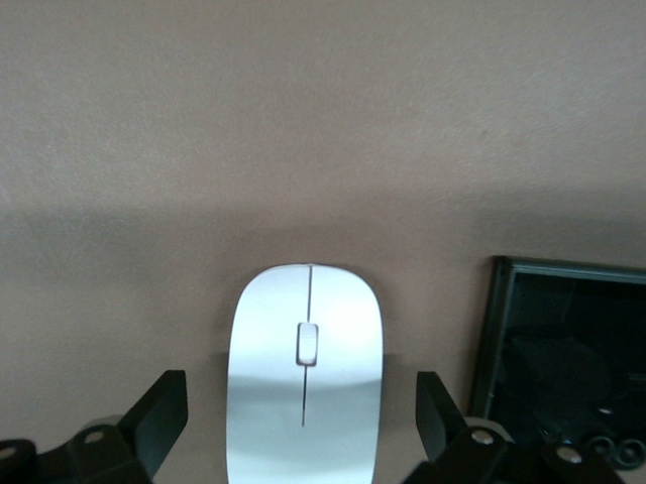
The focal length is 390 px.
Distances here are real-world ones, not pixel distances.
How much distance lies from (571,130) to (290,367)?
0.14 metres

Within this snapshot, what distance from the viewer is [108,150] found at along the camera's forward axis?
0.482 ft

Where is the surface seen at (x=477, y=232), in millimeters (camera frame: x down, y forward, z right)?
(-6, 154, 60)

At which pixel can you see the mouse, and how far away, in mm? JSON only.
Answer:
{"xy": [305, 378], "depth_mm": 136}

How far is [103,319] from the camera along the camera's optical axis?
15.7 centimetres

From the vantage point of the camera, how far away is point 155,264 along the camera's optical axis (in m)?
0.15

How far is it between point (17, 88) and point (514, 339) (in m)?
0.21

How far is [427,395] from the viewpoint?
135 millimetres

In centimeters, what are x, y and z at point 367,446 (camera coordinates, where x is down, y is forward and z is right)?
(7.2, 14.0, 1.5)

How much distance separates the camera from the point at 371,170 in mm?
150

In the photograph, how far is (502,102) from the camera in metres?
0.15

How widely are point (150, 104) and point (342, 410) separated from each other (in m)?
0.13

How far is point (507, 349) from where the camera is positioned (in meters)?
0.15

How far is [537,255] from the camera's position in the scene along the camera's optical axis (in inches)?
6.15

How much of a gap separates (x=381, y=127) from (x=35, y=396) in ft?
0.58

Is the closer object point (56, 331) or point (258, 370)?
point (258, 370)
